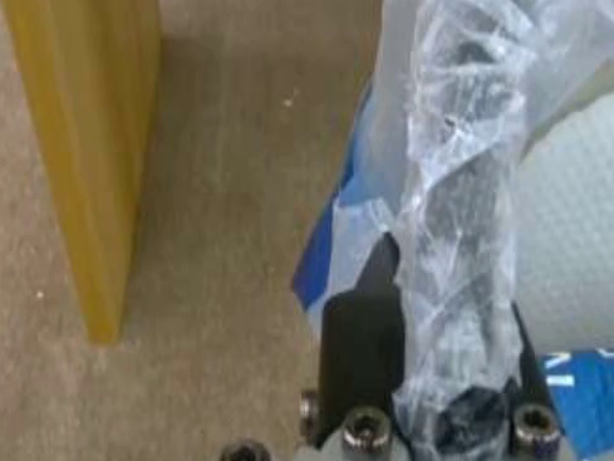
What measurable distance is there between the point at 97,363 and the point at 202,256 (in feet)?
0.425

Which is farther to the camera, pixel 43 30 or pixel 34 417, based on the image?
pixel 34 417

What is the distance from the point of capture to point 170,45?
2.717ft

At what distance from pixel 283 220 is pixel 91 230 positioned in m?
0.221

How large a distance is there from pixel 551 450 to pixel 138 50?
64.2 cm

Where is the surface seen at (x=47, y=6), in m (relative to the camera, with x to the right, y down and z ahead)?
(-0.157, -0.102, 0.396)

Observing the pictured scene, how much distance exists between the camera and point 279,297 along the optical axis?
61.1 centimetres

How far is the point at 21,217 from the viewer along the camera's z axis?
65.8 cm

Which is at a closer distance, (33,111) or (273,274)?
(33,111)

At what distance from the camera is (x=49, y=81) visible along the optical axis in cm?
41.9

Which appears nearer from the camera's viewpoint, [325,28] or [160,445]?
[160,445]

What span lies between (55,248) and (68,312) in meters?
0.067

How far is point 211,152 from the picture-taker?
722 millimetres

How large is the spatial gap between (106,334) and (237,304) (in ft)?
0.398

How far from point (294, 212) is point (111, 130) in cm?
20.3

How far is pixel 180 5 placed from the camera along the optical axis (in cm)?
88.0

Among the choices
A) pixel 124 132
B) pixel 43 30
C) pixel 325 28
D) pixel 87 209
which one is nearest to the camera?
pixel 43 30

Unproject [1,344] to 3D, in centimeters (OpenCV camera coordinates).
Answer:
(-27.3, 7.8, 57.2)

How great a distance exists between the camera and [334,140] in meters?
0.740

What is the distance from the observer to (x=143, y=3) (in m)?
0.704

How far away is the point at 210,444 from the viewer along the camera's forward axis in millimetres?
523

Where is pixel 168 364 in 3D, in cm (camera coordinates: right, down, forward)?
(-12.3, 9.1, 56.4)

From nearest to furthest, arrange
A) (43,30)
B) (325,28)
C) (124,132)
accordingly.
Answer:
(43,30), (124,132), (325,28)
